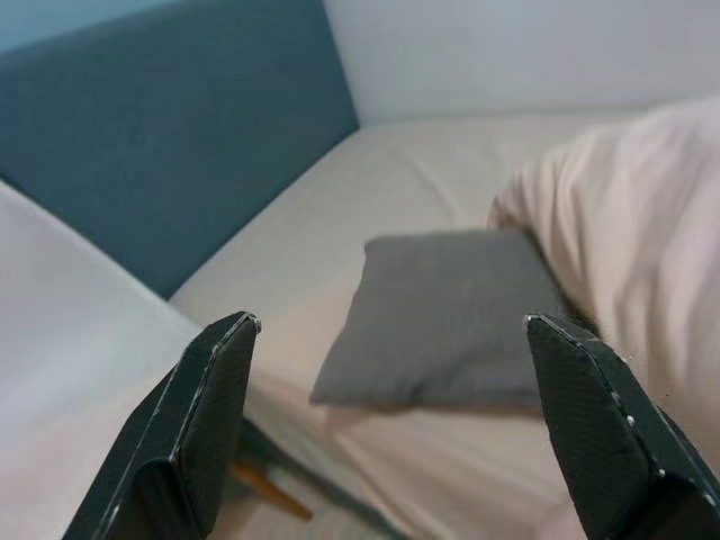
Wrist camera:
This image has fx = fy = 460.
<question>How far from the camera would you say the surface at (501, 460) is?</question>
<answer>471 millimetres</answer>
<question>Say the depth of the surface at (504, 230).</question>
<answer>588 millimetres</answer>
<question>Estimate the true distance between the surface at (201, 68) and the surface at (383, 251).</question>
<answer>600 millimetres</answer>
<question>State how much farther from the camera the surface at (466, 213) is than the small grey pillow at pixel (450, 314).</question>
<answer>313 millimetres</answer>
<question>How far off is the surface at (565, 444) from whoever took this picture?</question>
<answer>93 millimetres</answer>
<question>Camera distance of the surface at (201, 68)?</question>
<answer>947 millimetres</answer>
<question>What margin of depth does the surface at (383, 251) have over the surface at (156, 505)?</question>
<answer>605 millimetres</answer>
